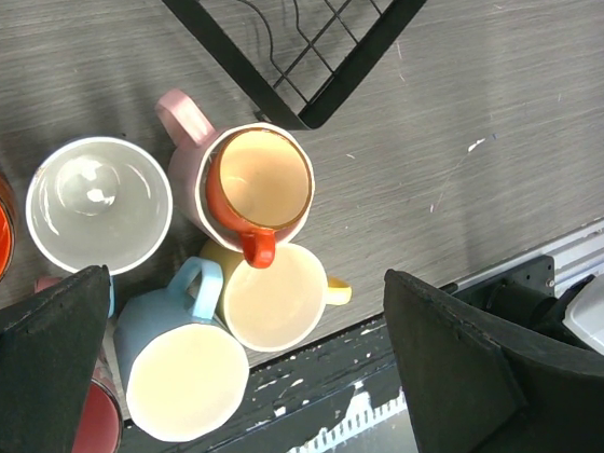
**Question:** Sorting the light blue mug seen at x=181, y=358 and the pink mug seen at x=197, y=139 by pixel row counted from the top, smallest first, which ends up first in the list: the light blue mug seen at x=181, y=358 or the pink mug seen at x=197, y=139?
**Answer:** the pink mug

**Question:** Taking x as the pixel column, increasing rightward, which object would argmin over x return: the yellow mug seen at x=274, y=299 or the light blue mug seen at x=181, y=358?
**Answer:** the light blue mug

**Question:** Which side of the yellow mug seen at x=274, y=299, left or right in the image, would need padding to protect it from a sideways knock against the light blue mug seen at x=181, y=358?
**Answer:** left

